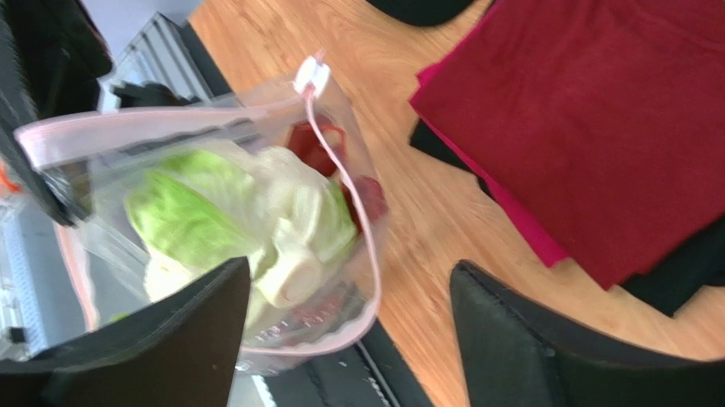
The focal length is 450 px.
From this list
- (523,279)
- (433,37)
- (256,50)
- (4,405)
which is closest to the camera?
(4,405)

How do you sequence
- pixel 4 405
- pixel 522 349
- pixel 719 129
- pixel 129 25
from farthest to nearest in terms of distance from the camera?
pixel 129 25, pixel 719 129, pixel 522 349, pixel 4 405

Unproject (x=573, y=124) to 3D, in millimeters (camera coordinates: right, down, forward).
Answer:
(176, -66, 379)

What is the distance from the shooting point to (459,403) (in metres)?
0.41

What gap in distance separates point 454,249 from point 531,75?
17.6 centimetres

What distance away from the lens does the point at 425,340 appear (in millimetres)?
435

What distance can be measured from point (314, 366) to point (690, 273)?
35.1cm

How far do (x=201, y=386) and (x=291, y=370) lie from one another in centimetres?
41.1

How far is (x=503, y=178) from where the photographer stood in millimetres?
397

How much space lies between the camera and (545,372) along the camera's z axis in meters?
0.08

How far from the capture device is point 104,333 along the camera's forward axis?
84 mm

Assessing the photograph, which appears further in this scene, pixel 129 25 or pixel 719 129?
pixel 129 25

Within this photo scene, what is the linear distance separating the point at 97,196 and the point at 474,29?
38.2 centimetres

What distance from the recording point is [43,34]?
183 mm

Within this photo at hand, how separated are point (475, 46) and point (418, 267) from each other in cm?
22.2

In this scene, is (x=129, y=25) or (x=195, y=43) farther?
(x=129, y=25)

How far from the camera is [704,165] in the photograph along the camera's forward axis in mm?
334

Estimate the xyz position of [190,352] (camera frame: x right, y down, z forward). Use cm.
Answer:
(-3.8, 3.3, 9.5)

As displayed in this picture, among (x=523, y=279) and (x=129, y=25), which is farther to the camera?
(x=129, y=25)

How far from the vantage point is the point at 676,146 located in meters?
0.34

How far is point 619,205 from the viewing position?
35.2 centimetres

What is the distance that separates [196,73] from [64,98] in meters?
0.53

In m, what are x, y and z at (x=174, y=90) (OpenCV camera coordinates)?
(-0.295, -0.178, 0.694)
